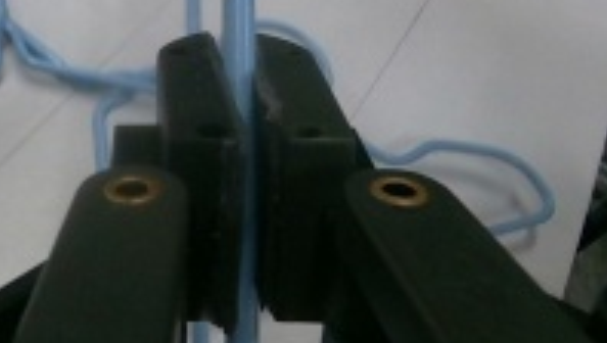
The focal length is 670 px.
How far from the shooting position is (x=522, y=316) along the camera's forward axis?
2.57 inches

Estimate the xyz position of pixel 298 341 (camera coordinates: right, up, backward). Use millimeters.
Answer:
(-3, -57, -230)

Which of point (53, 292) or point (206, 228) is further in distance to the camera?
point (206, 228)

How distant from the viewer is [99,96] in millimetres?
240

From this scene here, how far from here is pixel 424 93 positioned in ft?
1.020

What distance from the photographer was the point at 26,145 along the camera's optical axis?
0.719ft

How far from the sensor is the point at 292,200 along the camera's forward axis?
0.089 meters

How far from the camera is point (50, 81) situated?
234 millimetres

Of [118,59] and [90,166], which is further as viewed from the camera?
[118,59]

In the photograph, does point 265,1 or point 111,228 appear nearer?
point 111,228

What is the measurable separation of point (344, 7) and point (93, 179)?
0.254 meters

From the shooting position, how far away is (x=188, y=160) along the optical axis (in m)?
0.087

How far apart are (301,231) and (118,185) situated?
0.084ft

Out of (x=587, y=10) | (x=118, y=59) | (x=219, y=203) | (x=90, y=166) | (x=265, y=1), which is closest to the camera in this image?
(x=219, y=203)

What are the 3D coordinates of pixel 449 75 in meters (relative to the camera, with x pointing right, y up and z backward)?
(0.065, 0.045, -0.323)

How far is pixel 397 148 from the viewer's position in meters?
0.289

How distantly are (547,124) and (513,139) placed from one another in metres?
0.025

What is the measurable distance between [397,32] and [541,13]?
96mm

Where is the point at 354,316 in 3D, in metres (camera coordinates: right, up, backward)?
(0.006, -0.018, -0.085)

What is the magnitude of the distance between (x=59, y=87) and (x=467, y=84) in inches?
7.36

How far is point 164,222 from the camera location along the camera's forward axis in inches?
2.88

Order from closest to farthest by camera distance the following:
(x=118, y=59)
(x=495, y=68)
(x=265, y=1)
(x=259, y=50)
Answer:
(x=259, y=50)
(x=118, y=59)
(x=265, y=1)
(x=495, y=68)

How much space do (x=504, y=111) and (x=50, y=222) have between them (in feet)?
0.699
